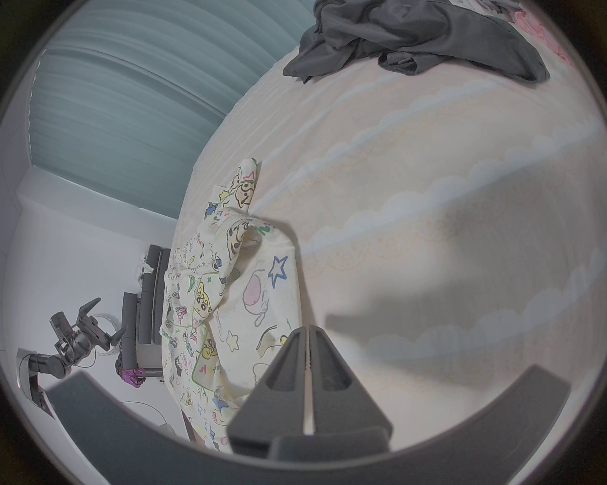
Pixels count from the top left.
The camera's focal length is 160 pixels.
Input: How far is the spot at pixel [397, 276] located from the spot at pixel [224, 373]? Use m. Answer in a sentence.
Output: A straight line from the spot at pixel [397, 276] to the spot at pixel [224, 373] would be 0.217 m long.
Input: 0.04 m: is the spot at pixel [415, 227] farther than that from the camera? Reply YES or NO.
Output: YES.
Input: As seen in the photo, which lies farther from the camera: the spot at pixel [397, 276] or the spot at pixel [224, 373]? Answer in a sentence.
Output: Seen from the camera, of the spot at pixel [397, 276] and the spot at pixel [224, 373] the further one is the spot at pixel [224, 373].
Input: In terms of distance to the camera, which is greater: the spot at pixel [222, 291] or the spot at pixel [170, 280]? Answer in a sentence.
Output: Depth comparison of the spot at pixel [222, 291] and the spot at pixel [170, 280]: the farther is the spot at pixel [170, 280].
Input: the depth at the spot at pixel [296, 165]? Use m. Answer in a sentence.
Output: The spot at pixel [296, 165] lies at roughly 0.169 m from the camera.
